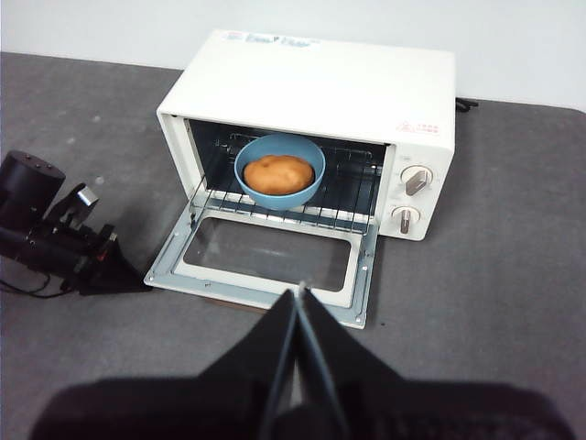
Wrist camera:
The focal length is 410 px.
Which lies at a shorter distance from the camera: the surface at (436, 254) or the cream-white oven at (320, 82)? the cream-white oven at (320, 82)
how far away is the cream-white oven at (320, 82) from the orange-brown potato at (279, 173)
Roughly is fine. Don't use digits. thirteen centimetres
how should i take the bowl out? grip it by the rim, keep it level, and lift it out slowly over the open door so nothing tips out.
Length of the straight line joining the surface at (436, 254) and the blue bowl at (279, 204)? Roughly is fine. Don't use digits. twenty-five centimetres
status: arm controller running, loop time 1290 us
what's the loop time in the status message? the loop time is 1290 us.
Is the blue bowl at (279, 204) nearer to the camera than the surface at (256, 212), or the other way round? the blue bowl at (279, 204)
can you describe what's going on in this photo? a small white toaster oven sits on a dark grey surface with its door hanging open, and there's a blue bowl holding a brown potato-like item on the rack inside. a dark robotic gripper pokes in from the left, and another blurry dark gripper shows at the bottom of the view.
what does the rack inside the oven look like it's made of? it looks like thin metal wire.
